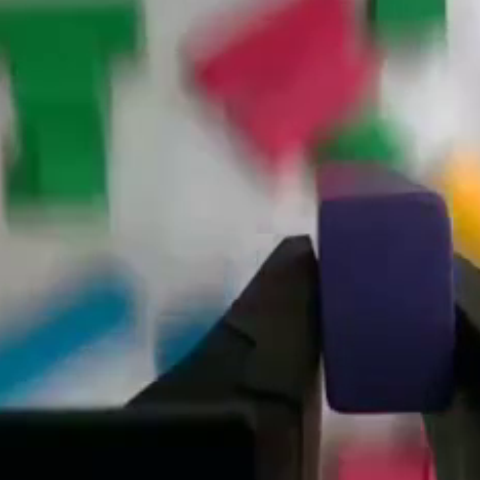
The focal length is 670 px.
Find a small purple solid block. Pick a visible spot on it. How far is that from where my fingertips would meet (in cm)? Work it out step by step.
Where the fingertips would meet: at (352, 272), depth ≈ 10.9 cm
Small purple solid block: at (382, 218), depth ≈ 7.6 cm
Ahead = object depth - fingertip depth = 7.6 - 10.9 = -3.3 cm
Right of the fingertips ≈ 0.0 cm
Down from the fingertips ≈ -1.2 cm
Straight-line distance = sqrt(ahead^2 + right^2 + down^2) = sqrt((-3.3)^2 + 0.0^2 + (-1.2)^2) = 3.5 cm
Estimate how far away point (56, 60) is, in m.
0.244
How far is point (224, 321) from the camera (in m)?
0.077
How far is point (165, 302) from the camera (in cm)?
25.9
